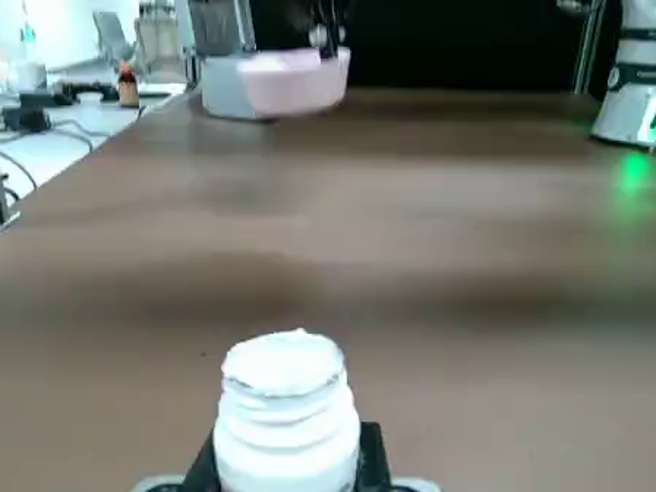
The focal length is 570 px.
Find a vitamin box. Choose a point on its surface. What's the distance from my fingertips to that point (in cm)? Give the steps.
Where the fingertips would meet: pixel (299, 450), depth ≈ 15.6 cm
Vitamin box: pixel (284, 461), depth ≈ 11.8 cm
Ahead = object depth − fingertip depth = 11.8 − 15.6 = -3.8 cm
Right of the fingertips ≈ -0.1 cm
Down from the fingertips ≈ -1.0 cm
Distance = √(ahead² + right² + down²) = √((-3.8)² + (-0.1)² + (-1.0)²) = 3.9 cm
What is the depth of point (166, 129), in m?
1.112
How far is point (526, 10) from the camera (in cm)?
163.5
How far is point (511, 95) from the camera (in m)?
1.608
